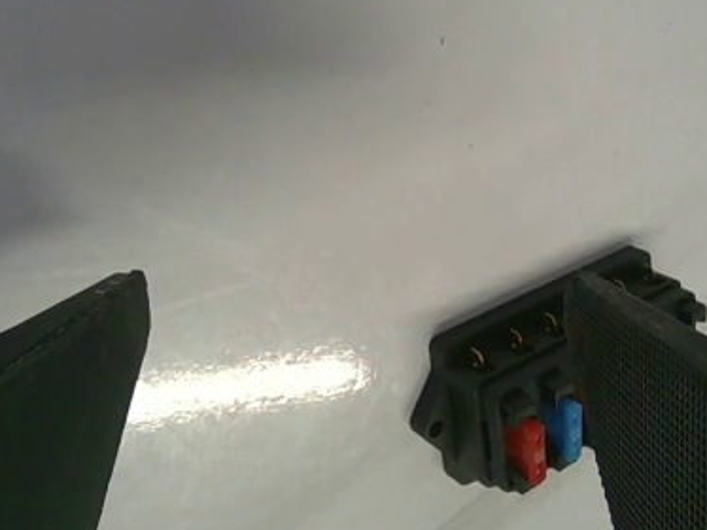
- Relative to the gripper, how far over to the left or right is the small blue fuse at (564, 421)?
- Just about 6.6 centimeters to the right.
- how far to the red fuse at (526, 440) from the fingertips
- 9.3 centimeters.
